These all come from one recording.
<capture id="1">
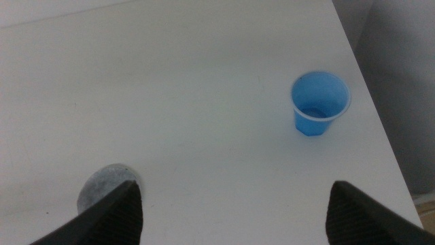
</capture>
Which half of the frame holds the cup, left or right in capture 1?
Right
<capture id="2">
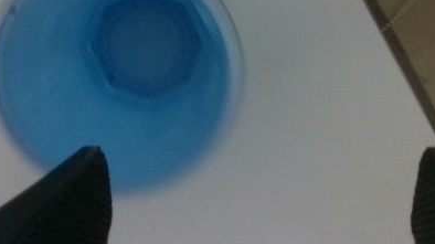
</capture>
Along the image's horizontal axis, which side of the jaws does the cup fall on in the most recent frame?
Left
